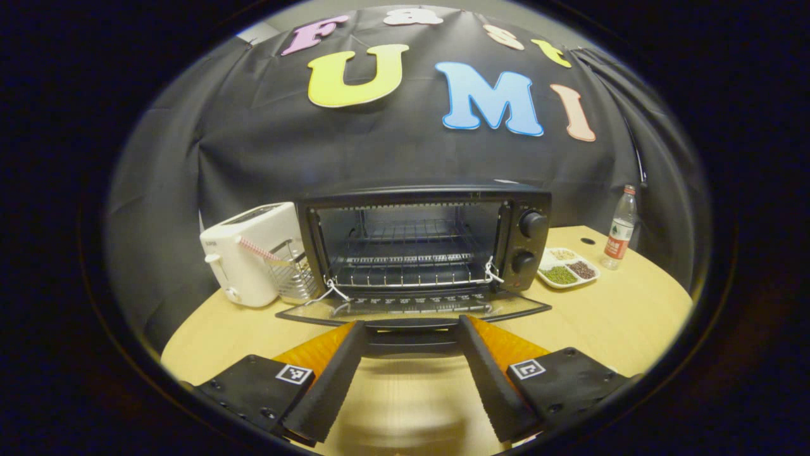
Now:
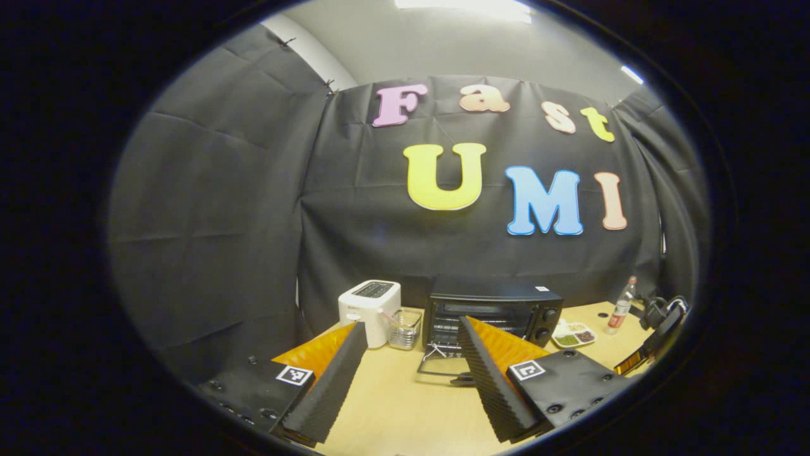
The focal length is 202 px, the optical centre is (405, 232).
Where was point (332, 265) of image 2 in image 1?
[230, 204]
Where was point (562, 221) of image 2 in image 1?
[516, 119]
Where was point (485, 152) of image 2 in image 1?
[407, 50]
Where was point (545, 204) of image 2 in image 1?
[490, 98]
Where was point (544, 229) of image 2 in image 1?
[493, 124]
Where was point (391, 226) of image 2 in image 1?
[288, 140]
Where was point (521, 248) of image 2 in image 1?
[465, 145]
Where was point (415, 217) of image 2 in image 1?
[319, 123]
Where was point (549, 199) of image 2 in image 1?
[495, 95]
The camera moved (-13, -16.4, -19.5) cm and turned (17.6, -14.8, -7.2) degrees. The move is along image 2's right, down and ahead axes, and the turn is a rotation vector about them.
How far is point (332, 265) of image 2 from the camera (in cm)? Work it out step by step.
Match in image 1: (230, 204)
Lens distortion: too large to triangulate
Estimated depth ≈ 91.6 cm
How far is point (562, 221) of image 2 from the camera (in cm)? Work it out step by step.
Match in image 1: (516, 119)
Lens distortion: too large to triangulate
Estimated depth ≈ 68.4 cm
